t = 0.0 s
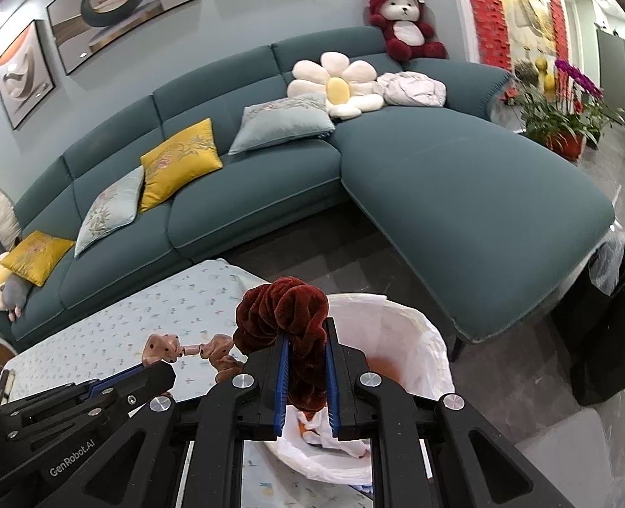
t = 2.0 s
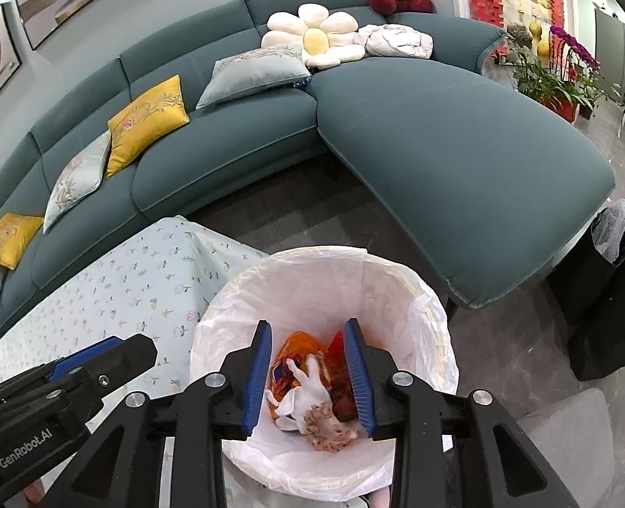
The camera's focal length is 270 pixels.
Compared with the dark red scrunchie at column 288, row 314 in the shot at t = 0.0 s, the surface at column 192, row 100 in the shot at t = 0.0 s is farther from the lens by 108.3 cm.
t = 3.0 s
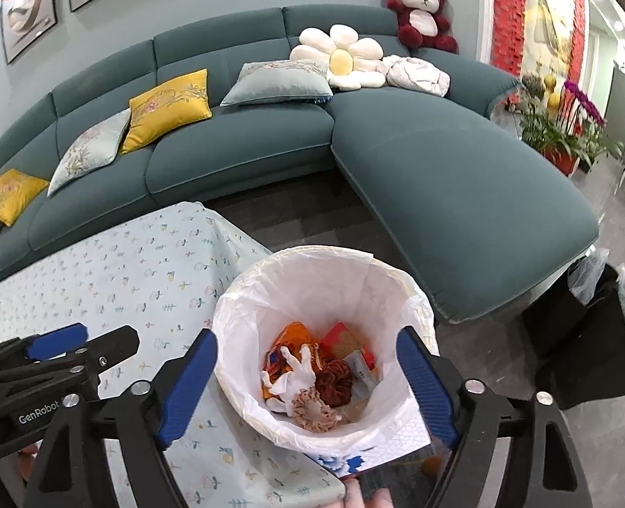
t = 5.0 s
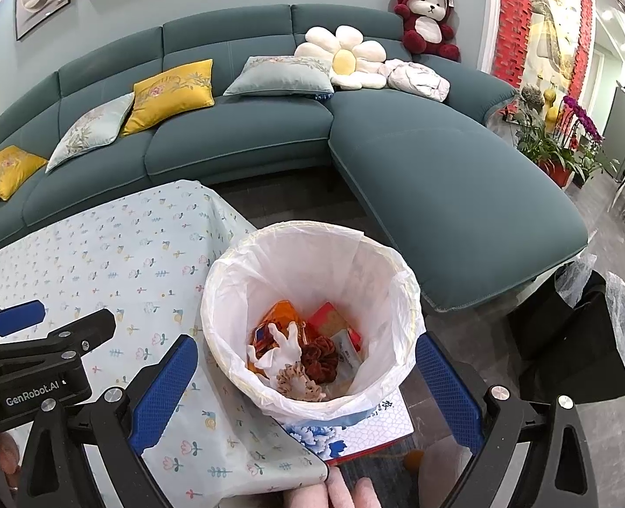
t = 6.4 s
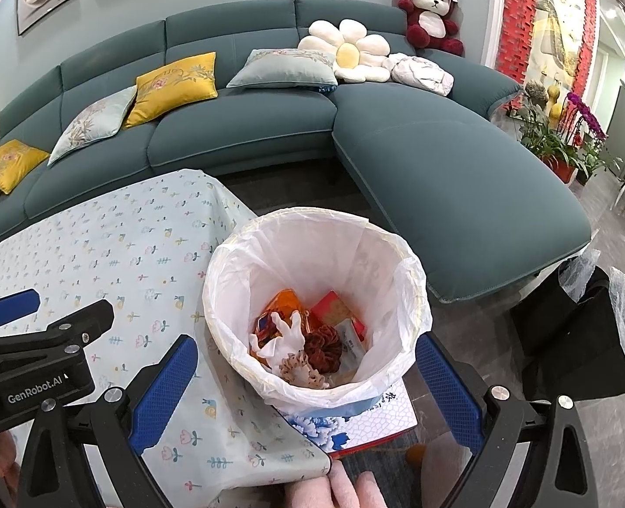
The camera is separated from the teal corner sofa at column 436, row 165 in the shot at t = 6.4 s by 57.8 cm.
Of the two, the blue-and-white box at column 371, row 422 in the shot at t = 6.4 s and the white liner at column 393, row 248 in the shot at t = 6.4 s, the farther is the blue-and-white box.
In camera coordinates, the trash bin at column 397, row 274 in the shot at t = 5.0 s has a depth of 31.6 cm.
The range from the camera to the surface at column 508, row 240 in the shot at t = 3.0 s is 44.9 cm.
